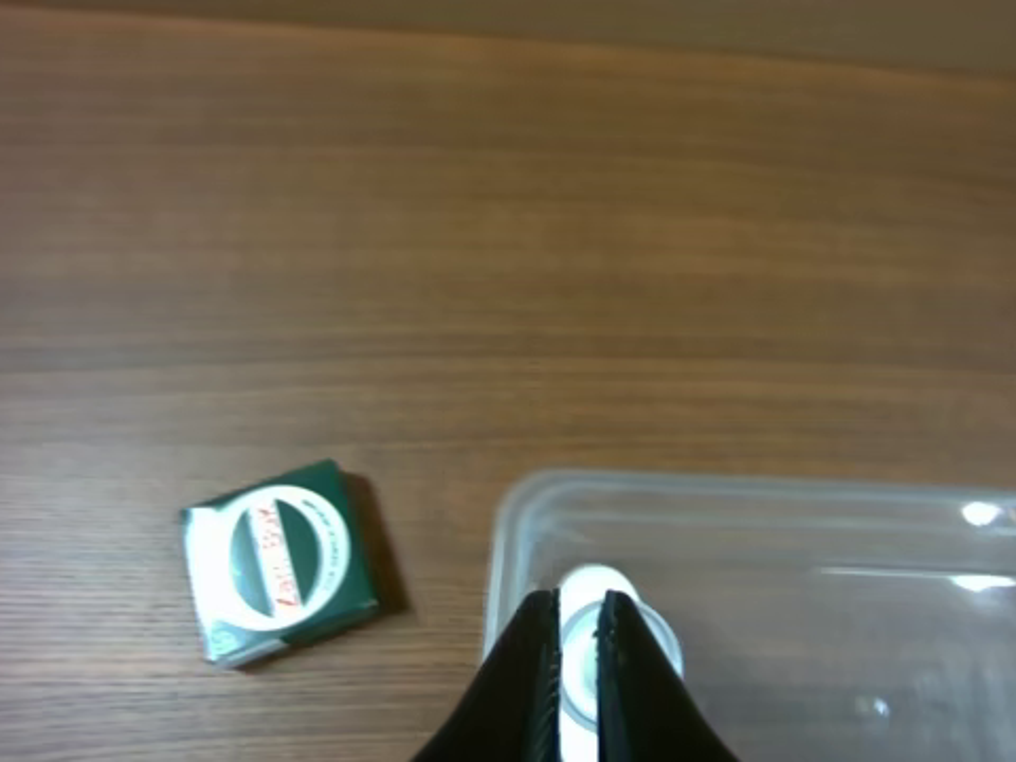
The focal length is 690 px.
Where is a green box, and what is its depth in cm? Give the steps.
Pixel: (280, 581)
Edge pixels: (248, 488), (300, 644)
Size in pixels = sqrt((300 - 248)^2 + (644 - 488)^2) = 164 px
Real size: about 6.5 cm
Depth = focal length * real size / size in pixels = 690 * 6.5 / 164 = 27.3 cm
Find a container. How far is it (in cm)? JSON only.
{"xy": [915, 623], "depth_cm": 30.4}
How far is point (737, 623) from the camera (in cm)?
29.7
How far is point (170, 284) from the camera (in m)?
0.344
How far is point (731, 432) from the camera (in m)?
0.336
